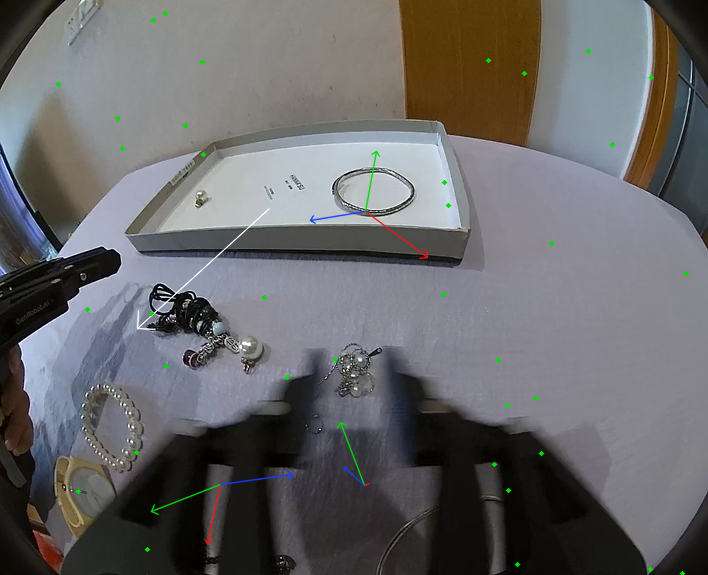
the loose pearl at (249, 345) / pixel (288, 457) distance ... 6.1cm
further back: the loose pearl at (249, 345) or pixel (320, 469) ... the loose pearl at (249, 345)
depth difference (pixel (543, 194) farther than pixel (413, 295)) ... 5.2cm
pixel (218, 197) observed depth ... 25.1cm
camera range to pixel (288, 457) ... 10.8cm
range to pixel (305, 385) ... 13.0cm
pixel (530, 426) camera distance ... 10.1cm
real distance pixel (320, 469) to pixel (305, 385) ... 4.3cm
